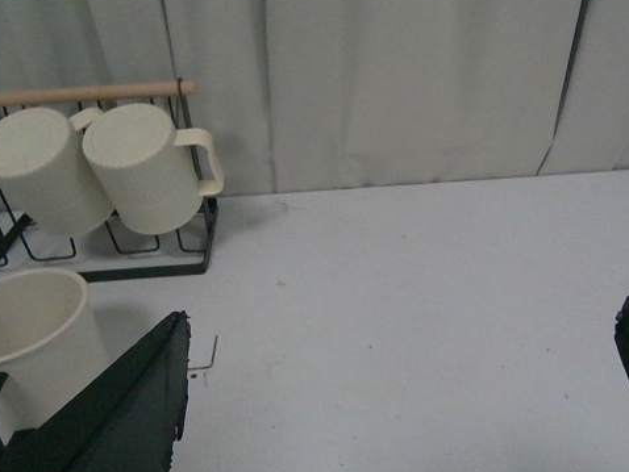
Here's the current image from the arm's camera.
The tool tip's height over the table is 26.4 centimeters.
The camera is 33.5 centimeters above the table.
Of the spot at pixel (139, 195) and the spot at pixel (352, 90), the spot at pixel (139, 195) is lower.
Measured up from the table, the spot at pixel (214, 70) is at 17.3 centimeters.
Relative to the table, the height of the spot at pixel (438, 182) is 0.0 centimeters.
